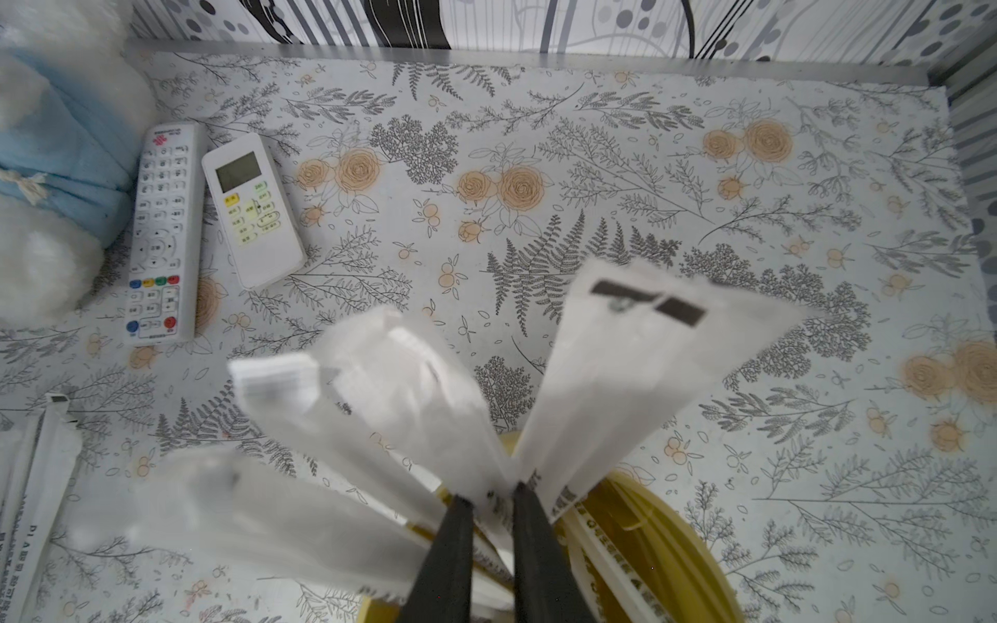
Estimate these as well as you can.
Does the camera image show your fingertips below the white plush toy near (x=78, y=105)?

yes

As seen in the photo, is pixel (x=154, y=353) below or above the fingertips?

above

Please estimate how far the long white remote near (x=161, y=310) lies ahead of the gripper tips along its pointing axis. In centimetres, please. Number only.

18.1

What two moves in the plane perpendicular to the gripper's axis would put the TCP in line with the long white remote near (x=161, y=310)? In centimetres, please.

26.4 to the left, then 3.4 down

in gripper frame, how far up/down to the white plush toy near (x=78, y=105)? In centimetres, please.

10.0 up

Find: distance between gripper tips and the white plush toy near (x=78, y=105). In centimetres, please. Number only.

38.0

